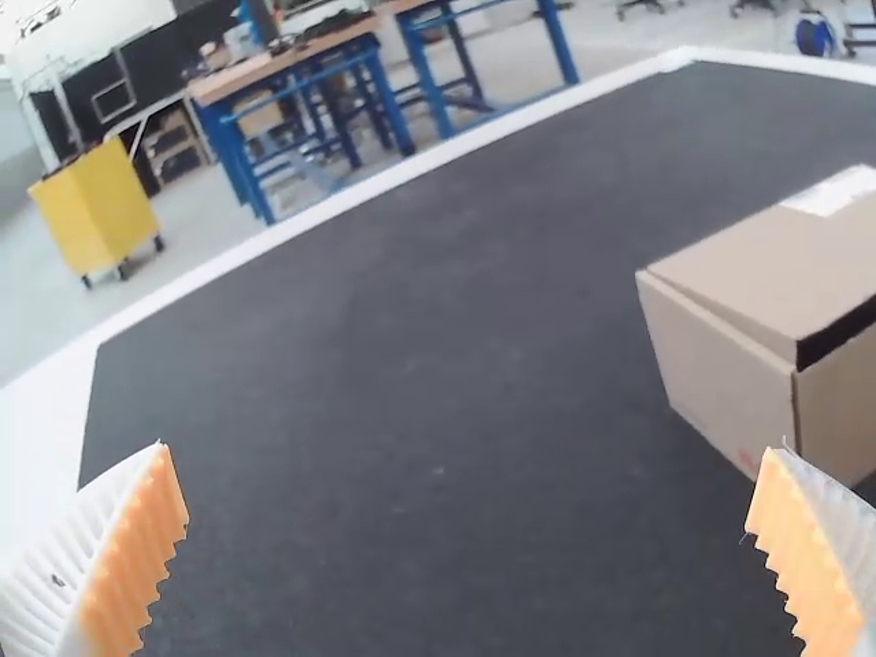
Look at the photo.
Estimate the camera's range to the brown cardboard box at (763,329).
28.5 centimetres
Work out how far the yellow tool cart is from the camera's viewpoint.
441.6 centimetres
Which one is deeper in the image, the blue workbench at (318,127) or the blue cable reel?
the blue workbench
